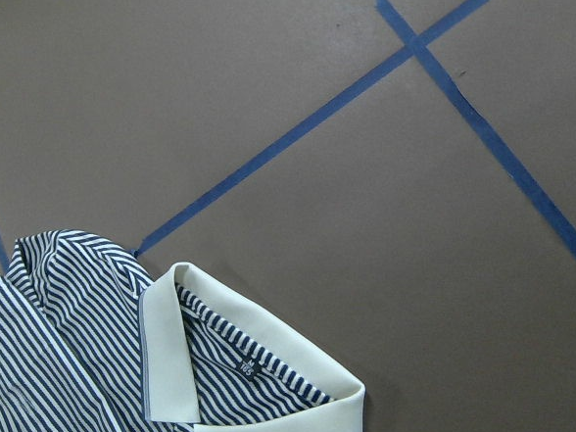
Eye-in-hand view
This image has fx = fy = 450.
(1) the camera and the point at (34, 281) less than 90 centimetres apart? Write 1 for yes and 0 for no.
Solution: 1
